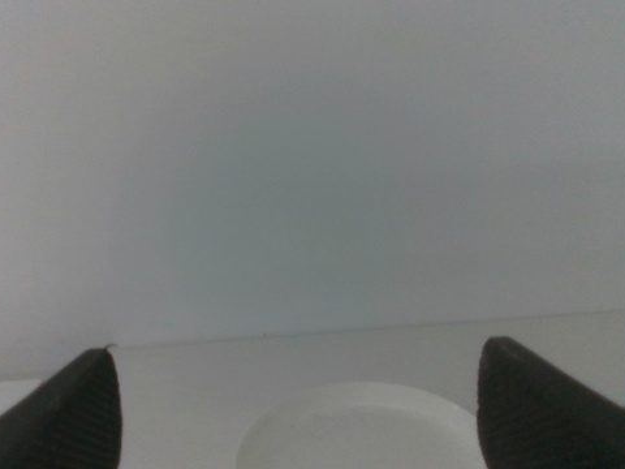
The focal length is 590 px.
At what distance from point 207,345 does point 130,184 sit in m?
0.194

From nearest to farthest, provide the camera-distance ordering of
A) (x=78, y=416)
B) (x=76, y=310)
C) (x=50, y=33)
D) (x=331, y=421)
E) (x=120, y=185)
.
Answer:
(x=78, y=416) < (x=331, y=421) < (x=50, y=33) < (x=120, y=185) < (x=76, y=310)

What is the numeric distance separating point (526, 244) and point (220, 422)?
379 mm

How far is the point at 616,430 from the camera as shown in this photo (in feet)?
0.272

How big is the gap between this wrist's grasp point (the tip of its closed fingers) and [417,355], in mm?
498

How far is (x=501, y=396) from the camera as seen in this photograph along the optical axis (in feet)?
0.356

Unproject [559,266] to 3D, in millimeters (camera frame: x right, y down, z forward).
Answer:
(272, 35, 667)

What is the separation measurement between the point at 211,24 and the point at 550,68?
0.335m

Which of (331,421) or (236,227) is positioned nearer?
(331,421)

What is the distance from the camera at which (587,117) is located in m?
0.617

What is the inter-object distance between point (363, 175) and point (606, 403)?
534 mm

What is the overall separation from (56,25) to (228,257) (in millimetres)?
281

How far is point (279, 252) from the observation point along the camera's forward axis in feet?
2.094

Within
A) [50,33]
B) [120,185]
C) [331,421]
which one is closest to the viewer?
[331,421]

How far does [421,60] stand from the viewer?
1.925 feet

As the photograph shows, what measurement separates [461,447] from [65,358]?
0.447m

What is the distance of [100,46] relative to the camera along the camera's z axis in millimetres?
557

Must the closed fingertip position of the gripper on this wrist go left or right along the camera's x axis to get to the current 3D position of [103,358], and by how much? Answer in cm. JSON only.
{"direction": "left", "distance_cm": 3.8}

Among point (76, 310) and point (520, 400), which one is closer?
point (520, 400)

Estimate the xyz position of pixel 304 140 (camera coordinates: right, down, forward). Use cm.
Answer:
(-0.9, -9.7, 60.3)

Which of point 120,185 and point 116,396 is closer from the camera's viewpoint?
point 116,396

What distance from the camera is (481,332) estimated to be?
63.2cm

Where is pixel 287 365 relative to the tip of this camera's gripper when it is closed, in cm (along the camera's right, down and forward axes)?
(-2.4, 10.2, 47.1)

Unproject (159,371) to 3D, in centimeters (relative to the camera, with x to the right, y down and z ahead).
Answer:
(-15.6, 14.0, 59.5)

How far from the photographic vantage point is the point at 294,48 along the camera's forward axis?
0.573 m

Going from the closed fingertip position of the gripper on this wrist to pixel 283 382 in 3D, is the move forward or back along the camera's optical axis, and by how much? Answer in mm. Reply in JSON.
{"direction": "forward", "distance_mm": 440}

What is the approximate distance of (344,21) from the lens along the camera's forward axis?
56.9cm
